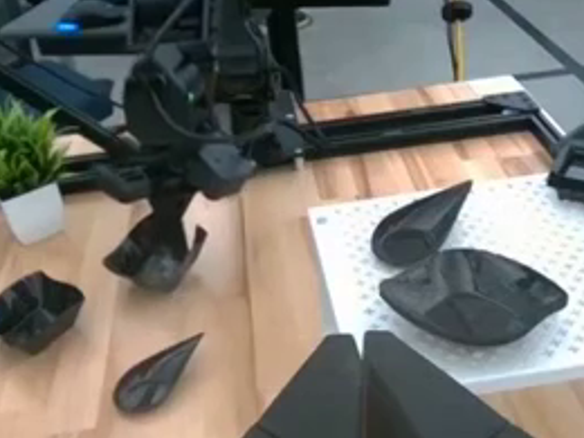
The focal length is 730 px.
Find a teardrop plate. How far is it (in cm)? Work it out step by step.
Pixel: (160, 369)
Opposite edges: (115, 407), (192, 356)
Size in the image = √((192 − 115)² + (407 − 356)²) = 92 px
Physical size ≈ 7.7 cm
Distance from the camera = focal length × physical size ÷ size in the image = 730 × 7.7 ÷ 92 = 61.1 cm
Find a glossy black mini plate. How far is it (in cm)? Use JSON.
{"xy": [160, 252], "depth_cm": 75.2}
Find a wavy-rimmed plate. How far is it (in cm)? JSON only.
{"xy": [25, 306], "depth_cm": 69.2}
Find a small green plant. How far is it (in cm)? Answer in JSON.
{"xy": [19, 156], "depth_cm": 78.8}
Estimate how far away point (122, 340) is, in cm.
69.0
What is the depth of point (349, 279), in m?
0.513
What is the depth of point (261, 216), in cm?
84.4
